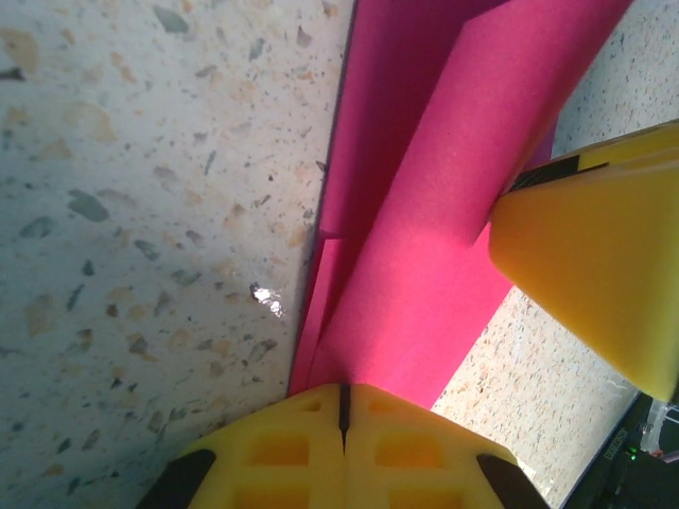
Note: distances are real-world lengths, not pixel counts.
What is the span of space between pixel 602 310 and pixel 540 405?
0.525ft

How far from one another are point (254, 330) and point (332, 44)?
5.2 cm

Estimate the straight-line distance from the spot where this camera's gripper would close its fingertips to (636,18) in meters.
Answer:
0.184

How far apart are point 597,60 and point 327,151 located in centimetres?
12.9

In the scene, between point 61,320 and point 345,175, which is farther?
point 345,175

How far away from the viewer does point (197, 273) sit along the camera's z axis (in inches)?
2.55

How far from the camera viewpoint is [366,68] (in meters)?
0.073

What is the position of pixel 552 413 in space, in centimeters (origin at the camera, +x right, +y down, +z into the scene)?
(11.3, 8.5, 21.8)

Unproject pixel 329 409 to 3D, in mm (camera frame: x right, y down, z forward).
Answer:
(-2, 29, 77)

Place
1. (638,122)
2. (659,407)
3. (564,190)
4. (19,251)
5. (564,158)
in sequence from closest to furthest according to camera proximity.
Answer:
(19,251), (564,190), (564,158), (638,122), (659,407)

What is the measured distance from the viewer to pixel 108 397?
2.36 inches

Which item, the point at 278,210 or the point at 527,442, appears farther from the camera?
the point at 527,442

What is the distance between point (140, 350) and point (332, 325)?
3.6 centimetres

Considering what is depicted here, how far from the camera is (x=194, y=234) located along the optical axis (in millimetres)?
63

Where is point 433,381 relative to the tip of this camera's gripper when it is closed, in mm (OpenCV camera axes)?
(26, 2, 25)

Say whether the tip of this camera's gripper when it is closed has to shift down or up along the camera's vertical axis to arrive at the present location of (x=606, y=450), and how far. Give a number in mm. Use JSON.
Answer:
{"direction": "down", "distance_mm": 133}

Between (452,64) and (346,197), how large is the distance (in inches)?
1.34

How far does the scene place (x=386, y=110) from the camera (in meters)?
0.076

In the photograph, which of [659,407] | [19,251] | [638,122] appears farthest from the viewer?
[659,407]

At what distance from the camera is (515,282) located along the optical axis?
0.082m

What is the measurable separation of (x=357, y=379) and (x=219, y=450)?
3.6 centimetres

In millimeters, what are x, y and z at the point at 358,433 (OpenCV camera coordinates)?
(3, 30, 68)

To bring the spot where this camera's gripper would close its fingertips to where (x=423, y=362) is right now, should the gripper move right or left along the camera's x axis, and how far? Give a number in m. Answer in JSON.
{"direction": "right", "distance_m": 0.021}

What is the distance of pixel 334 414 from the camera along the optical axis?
7.5cm

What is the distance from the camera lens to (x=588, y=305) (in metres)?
0.068

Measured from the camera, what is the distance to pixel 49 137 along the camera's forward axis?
1.89 inches
